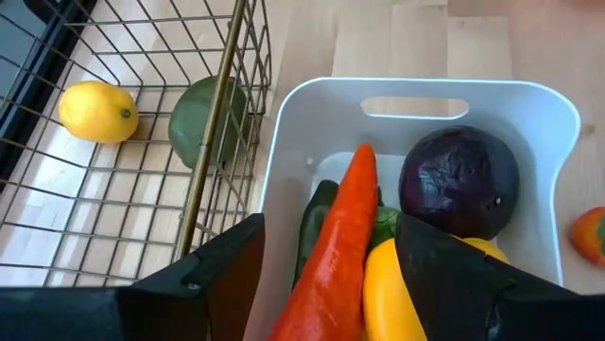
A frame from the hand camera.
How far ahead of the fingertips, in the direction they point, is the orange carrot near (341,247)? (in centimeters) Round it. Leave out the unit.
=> 3
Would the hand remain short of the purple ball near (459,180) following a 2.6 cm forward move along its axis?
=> Yep.
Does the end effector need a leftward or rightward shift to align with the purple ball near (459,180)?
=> right
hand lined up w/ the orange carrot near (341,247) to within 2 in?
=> Yep.
